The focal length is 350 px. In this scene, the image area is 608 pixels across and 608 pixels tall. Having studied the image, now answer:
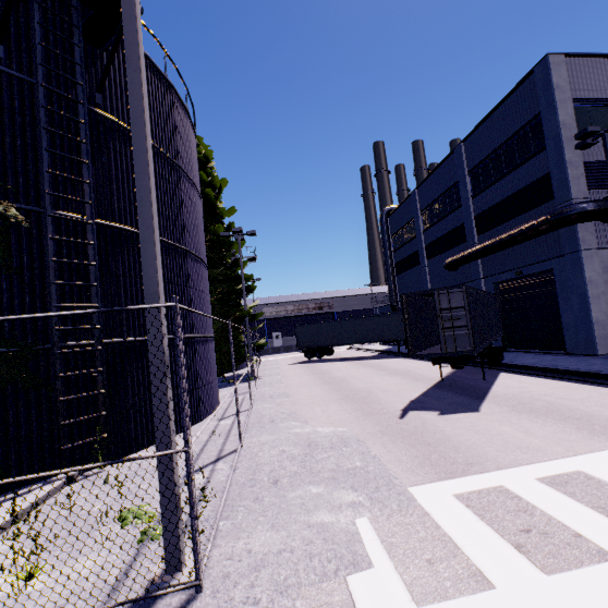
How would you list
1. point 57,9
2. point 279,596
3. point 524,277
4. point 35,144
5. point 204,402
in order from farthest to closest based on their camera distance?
point 524,277
point 204,402
point 57,9
point 35,144
point 279,596

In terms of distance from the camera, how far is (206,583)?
3.83m

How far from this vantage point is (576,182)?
16.6 meters

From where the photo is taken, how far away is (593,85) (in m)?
17.5

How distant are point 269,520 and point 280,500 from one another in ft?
1.85

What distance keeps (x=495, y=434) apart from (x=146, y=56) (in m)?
15.0

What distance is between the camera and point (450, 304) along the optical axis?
38.2 feet

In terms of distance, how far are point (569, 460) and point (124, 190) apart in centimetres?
1214

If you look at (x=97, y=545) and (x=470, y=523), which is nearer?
(x=470, y=523)

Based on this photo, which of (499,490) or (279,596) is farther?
(499,490)

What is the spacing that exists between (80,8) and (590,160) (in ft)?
70.5

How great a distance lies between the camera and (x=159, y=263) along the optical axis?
4.35 meters

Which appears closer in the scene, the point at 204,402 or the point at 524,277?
the point at 204,402

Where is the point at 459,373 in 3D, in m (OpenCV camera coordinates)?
(7.51, 3.36, 16.48)

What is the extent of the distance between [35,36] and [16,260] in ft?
17.1

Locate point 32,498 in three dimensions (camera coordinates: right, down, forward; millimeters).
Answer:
(-4948, 3560, 6528)

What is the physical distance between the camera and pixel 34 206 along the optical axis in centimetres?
817

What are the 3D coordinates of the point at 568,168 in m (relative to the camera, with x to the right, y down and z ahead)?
(12.91, -6.60, 16.58)

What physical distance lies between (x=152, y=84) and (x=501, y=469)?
14.5m

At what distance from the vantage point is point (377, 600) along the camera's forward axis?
133 inches

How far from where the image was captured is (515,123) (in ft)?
65.1

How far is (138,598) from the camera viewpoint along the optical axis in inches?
141

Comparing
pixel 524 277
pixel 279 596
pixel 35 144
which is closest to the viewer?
pixel 279 596
